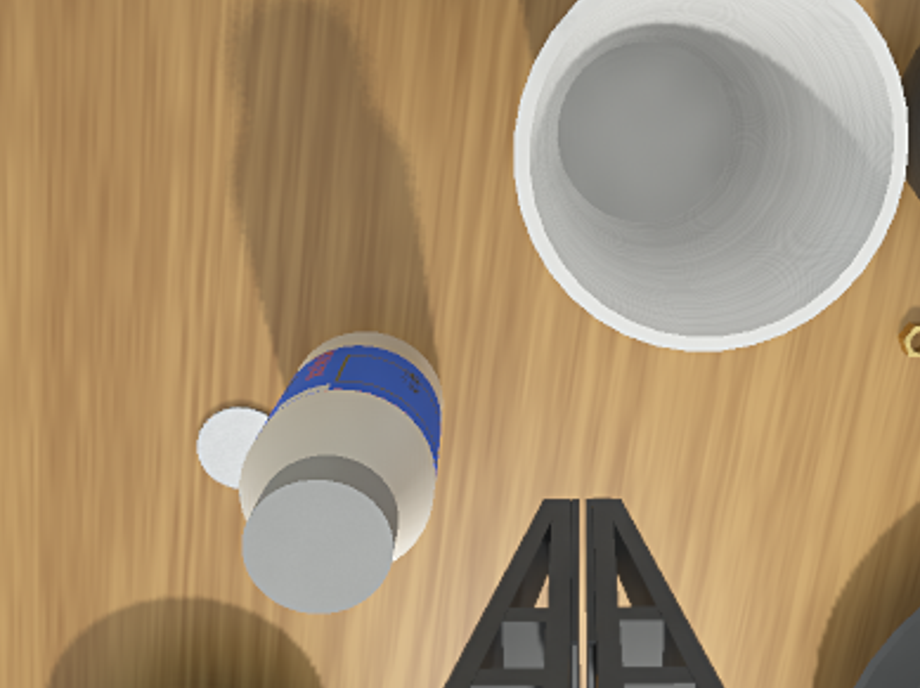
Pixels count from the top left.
Q: If I want the fingers aimed exactly at the cup seen at (710, 145), how do I shift them without going forward? Tell me briefly.
A: 3.6 cm to the right and 3.1 cm up, then it's aligned.
Q: If I want the fingers aimed exactly at pixel (289, 204), how do I shift them without going forward? Tell me briefly.
A: 8.0 cm to the left and 1.7 cm up, then it's aligned.
Q: How much does the wrist need to advance for the fingertips to be even with the cup seen at (710, 145)? Tell me briefly.
A: 14.8 cm forward.
